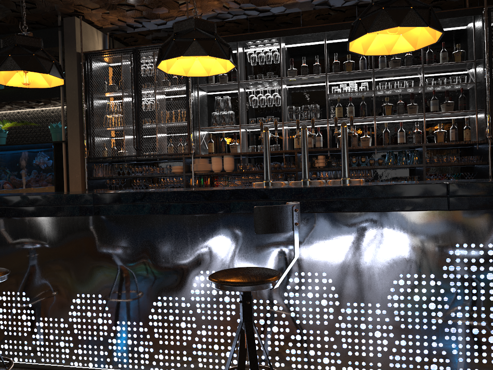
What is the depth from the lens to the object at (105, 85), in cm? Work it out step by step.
Edge pixels: (105, 77), (105, 92)
Physical size parallel to the image plane ≈ 23.0 cm
Apparent size = 92 - 77 = 15 px
Focal length ≈ 430 px
Depth = focal length × physical size / apparent size = 430 × 23.0 / 15 = 659.3 cm
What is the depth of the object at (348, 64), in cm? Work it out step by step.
Edge pixels: (348, 54), (348, 71)
Physical size parallel to the image plane ≈ 21.8 cm
Apparent size = 71 - 54 = 17 px
Depth = focal length × physical size / apparent size = 430 × 21.8 / 17 = 551.4 cm
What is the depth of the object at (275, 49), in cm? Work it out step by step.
Edge pixels: (274, 39), (275, 62)
Physical size parallel to the image plane ≈ 29.5 cm
Apparent size = √((275 - 274)² + (62 - 39)²) = 23 px
Depth = focal length × physical size / apparent size = 430 × 29.5 / 23 = 551.5 cm
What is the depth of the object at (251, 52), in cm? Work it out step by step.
Edge pixels: (250, 41), (252, 64)
Physical size parallel to the image plane ≈ 30.3 cm
Apparent size = √((252 - 250)² + (64 - 41)²) = 23 px
Depth = focal length × physical size / apparent size = 430 × 30.3 / 23 = 566.5 cm
